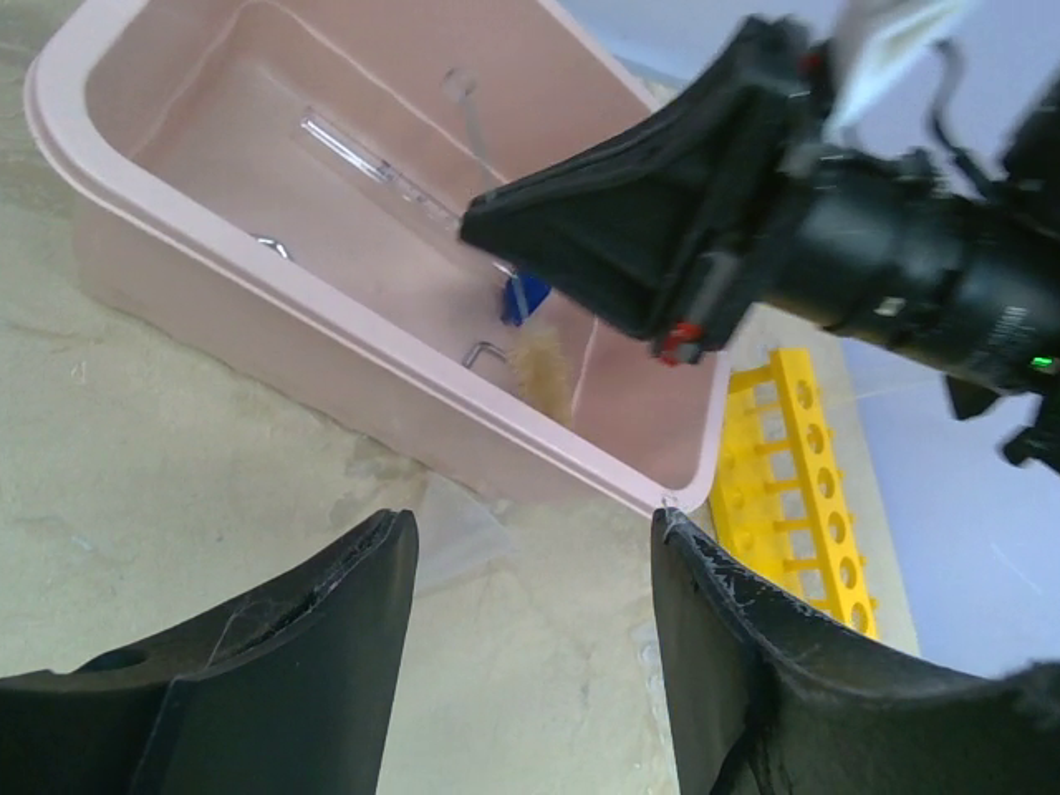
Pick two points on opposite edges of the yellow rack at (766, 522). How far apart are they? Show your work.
Physical size ≈ 9.5 cm
Edges: (715, 522), (840, 490)
Size in the image = sqrt((840 - 715)^2 + (522 - 490)^2) = 129 px
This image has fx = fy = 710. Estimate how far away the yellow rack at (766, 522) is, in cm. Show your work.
Distance = focal length * physical size / size in the image = 710 * 9.5 / 129 = 52.3 cm
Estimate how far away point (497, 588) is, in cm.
41.5
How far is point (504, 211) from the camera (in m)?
0.249
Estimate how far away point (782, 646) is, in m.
0.078
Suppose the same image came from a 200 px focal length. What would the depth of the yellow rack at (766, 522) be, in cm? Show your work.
Distance = focal length * physical size / size in the image = 200 * 9.5 / 129 = 14.7 cm
